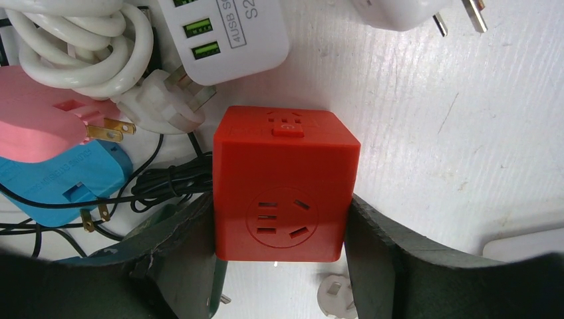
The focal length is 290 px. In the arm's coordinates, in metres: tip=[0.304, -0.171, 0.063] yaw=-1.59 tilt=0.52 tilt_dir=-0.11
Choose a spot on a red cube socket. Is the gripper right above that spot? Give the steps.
Red cube socket: pixel (282, 179)
Spot straight below the gripper: (283, 198)
Gap right in the image ≈ 0.000 m
Gap up in the image ≈ 0.024 m
Image right, in the arm's axes = (cos(yaw), sin(yaw)) = (cos(-1.59), sin(-1.59)) = (-0.019, -1.000)
Image up, in the arm's axes = (-sin(yaw), cos(yaw)) = (1.000, -0.019)
Move = gap right × image right + gap up × image up = 0.000 × (-0.019, -1.000) + 0.024 × (1.000, -0.019) = (0.024, 0.000) m
Goal = tip + move = (0.304, -0.171) + (0.024, 0.000) = (0.328, -0.171) m
Length of the move = √(0.024² + 0.000²) = 0.024 m
Lined up (within 0.02 m)? 0.024 ≥ 0.02, so no
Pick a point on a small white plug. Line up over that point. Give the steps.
Small white plug: pixel (336, 292)
Spot straight below the gripper: (283, 198)
Gap right in the image ≈ 0.040 m
Gap up in the image ≈ -0.093 m
Image right, in the arm's axes = (cos(yaw), sin(yaw)) = (cos(-1.59), sin(-1.59)) = (-0.019, -1.000)
Image up, in the arm's axes = (-sin(yaw), cos(yaw)) = (1.000, -0.019)
Move = gap right × image right + gap up × image up = 0.040 × (-0.019, -1.000) + (-0.093) × (1.000, -0.019) = (-0.094, -0.038) m
Goal = tip + move = (0.304, -0.171) + (-0.094, -0.038) = (0.210, -0.209) m
Length of the move = √((-0.094)² + (-0.038)²) = 0.101 m
Already lined up (within 0.02 m)? 0.101 ≥ 0.02, so no
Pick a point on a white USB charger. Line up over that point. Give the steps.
White USB charger: pixel (223, 34)
Spot straight below the gripper: (283, 198)
Gap right in the image ≈ -0.024 m
Gap up in the image ≈ 0.078 m
Image right, in the arm's axes = (cos(yaw), sin(yaw)) = (cos(-1.59), sin(-1.59)) = (-0.019, -1.000)
Image up, in the arm's axes = (-sin(yaw), cos(yaw)) = (1.000, -0.019)
Move = gap right × image right + gap up × image up = -0.024 × (-0.019, -1.000) + 0.078 × (1.000, -0.019) = (0.078, 0.023) m
Goal = tip + move = (0.304, -0.171) + (0.078, 0.023) = (0.382, -0.148) m
Length of the move = √(0.078² + 0.023²) = 0.081 m
Already lined up (within 0.02 m)? 0.081 ≥ 0.02, so no
